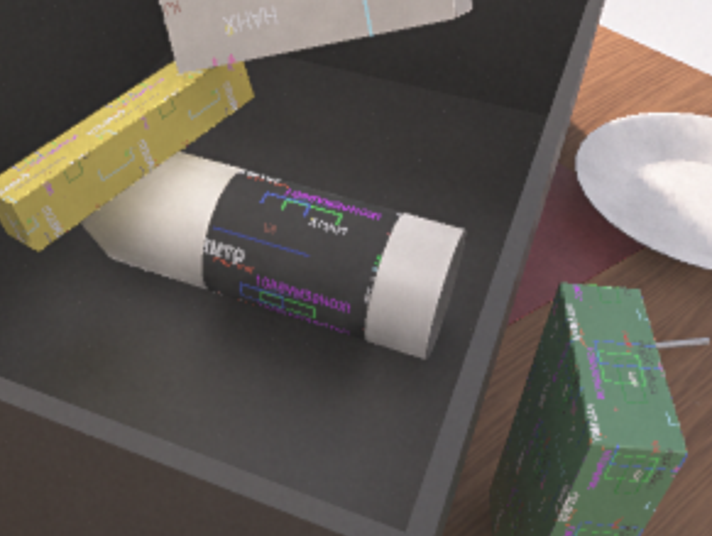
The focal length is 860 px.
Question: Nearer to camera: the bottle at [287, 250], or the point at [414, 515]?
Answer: The point at [414, 515].

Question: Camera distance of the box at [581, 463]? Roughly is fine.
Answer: Around 0.35 meters.

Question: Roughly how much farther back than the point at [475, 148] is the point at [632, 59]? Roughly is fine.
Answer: Around 0.14 meters.

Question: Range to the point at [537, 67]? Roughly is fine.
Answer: Around 0.78 meters.

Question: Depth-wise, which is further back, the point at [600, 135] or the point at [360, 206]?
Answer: The point at [600, 135].

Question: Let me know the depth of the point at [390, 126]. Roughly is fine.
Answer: Around 0.78 meters.

